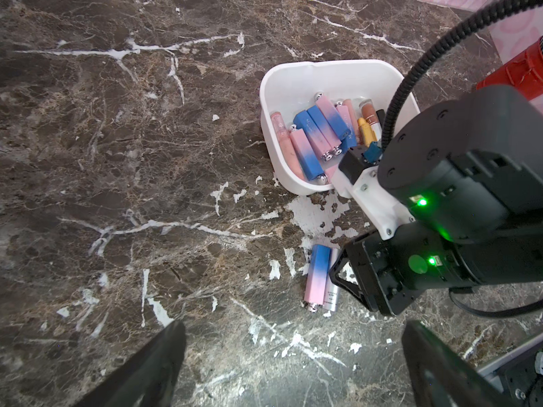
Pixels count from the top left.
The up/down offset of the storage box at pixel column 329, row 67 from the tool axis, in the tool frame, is 4 in up.
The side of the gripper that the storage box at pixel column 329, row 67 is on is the right.
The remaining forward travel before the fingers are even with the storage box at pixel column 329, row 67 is 12 in.
